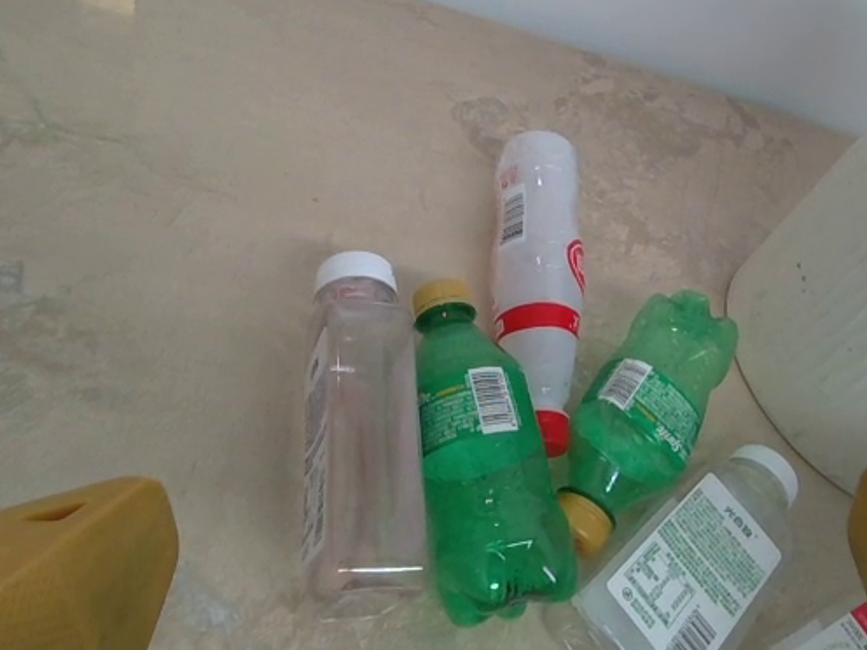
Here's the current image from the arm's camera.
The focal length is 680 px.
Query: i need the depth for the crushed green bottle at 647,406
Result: 34.4 centimetres
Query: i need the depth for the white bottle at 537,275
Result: 38.4 centimetres
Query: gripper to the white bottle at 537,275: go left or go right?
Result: right
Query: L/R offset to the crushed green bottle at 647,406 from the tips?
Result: right 7.2 centimetres
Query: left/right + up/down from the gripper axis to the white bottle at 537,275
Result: right 1.8 centimetres, down 10.8 centimetres
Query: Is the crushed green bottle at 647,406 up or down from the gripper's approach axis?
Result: down
